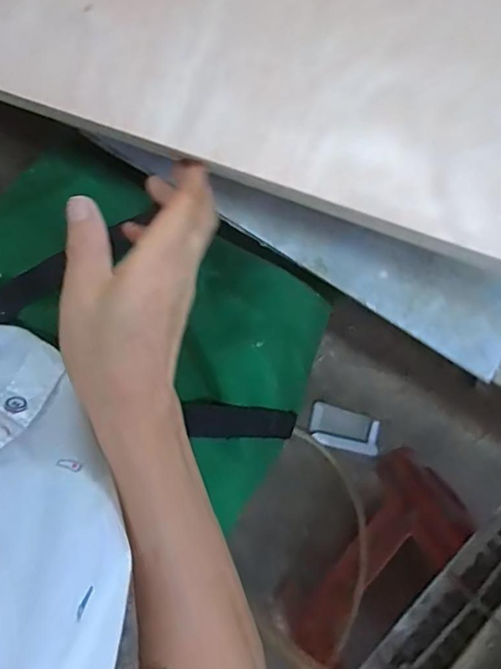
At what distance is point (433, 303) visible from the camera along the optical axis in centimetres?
41.5

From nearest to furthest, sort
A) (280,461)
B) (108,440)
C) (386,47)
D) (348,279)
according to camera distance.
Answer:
(386,47) → (108,440) → (348,279) → (280,461)

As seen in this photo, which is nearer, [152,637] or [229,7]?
[229,7]

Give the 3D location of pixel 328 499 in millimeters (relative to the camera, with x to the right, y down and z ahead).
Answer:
(145, 276, 1043)

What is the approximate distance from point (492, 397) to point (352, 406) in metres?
0.275

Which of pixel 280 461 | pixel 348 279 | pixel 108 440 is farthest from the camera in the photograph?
pixel 280 461

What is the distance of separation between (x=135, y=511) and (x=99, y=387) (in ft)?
0.230

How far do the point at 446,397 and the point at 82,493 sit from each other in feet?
2.957

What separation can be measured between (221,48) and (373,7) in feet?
0.279

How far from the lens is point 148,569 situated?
1.027 feet

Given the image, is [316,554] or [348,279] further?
[316,554]

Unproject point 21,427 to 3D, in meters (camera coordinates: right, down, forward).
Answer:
(-0.128, 0.045, 0.317)

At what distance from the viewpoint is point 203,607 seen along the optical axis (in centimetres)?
31.6

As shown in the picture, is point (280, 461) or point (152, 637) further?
point (280, 461)

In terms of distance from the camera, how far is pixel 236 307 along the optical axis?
1.556ft

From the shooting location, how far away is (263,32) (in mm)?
249

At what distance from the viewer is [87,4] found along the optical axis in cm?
26.8

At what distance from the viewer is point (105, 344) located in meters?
0.267

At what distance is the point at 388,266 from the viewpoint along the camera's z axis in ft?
1.353

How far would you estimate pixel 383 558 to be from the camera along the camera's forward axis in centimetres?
88.6

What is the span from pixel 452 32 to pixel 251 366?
31.1cm

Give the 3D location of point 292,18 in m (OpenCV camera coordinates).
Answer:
(0.023, -0.170, 0.244)

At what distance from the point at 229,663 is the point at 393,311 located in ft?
0.787
